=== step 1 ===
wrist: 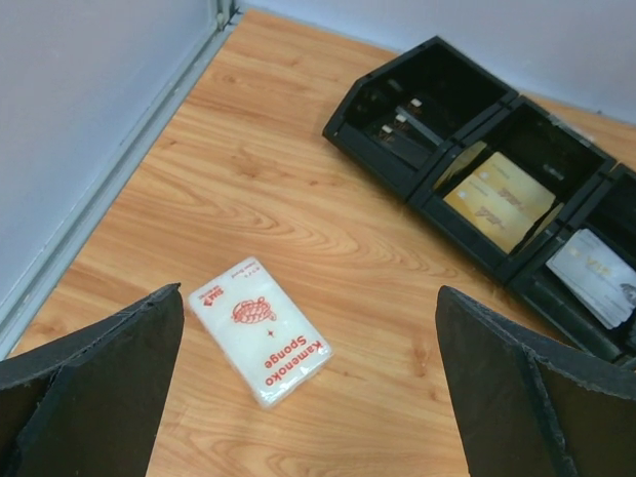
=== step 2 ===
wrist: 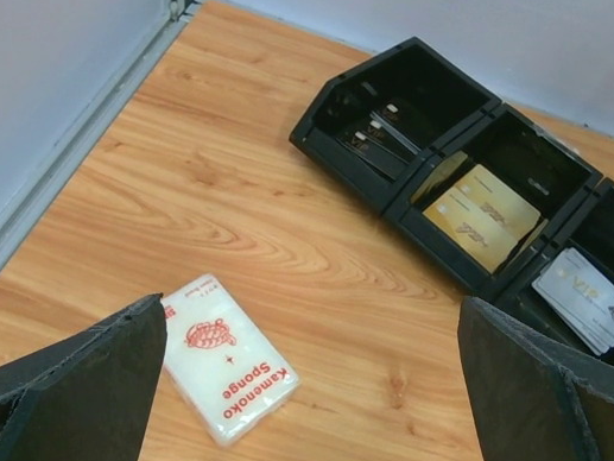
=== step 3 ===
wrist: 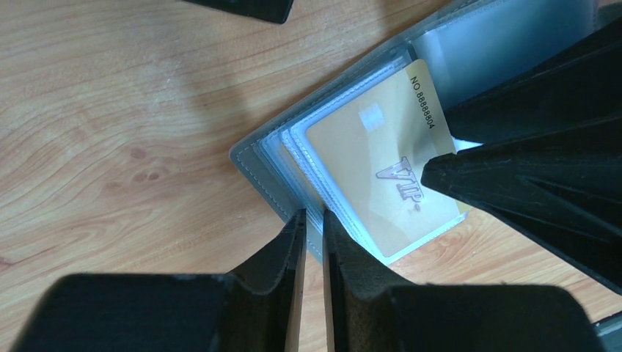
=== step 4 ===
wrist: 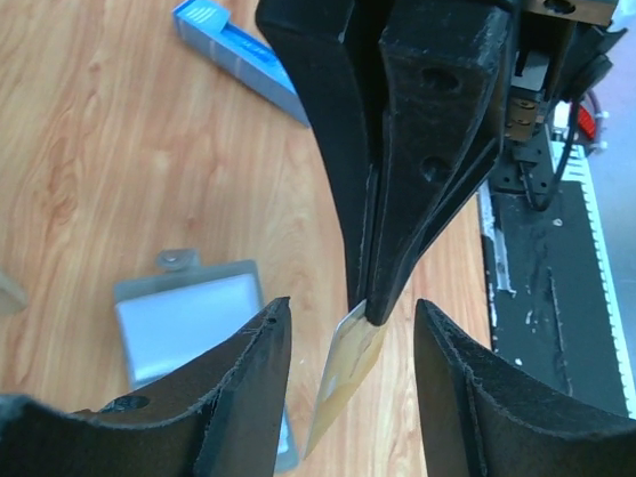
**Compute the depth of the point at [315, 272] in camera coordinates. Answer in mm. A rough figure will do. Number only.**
418

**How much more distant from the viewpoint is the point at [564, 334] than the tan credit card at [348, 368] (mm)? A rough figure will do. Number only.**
239

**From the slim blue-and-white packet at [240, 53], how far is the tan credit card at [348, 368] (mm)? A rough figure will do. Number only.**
369

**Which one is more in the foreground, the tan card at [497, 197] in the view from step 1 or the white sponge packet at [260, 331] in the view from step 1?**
white sponge packet

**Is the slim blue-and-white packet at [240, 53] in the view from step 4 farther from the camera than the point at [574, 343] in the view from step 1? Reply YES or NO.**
YES

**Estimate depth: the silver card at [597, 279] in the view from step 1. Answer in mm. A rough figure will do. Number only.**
445

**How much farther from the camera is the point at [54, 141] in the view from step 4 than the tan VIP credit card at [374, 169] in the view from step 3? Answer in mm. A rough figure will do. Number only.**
296

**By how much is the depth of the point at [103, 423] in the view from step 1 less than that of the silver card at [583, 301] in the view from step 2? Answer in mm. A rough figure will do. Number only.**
381

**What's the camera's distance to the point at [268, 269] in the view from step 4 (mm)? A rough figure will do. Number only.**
414

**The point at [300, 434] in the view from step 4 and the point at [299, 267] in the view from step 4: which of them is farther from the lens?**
point at [299, 267] in the view from step 4

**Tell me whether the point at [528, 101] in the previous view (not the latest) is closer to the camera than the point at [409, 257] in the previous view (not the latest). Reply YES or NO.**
YES

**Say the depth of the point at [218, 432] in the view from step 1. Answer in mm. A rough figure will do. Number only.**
336

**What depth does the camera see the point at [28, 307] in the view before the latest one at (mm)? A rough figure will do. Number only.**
147

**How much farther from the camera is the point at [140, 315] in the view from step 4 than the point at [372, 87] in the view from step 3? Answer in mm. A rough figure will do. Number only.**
218

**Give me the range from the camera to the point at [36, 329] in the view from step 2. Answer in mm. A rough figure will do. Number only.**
374

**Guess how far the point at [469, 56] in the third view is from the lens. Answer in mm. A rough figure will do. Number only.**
135

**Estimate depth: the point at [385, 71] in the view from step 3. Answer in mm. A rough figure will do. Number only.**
127

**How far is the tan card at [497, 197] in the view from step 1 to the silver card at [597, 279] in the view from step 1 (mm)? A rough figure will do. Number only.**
128

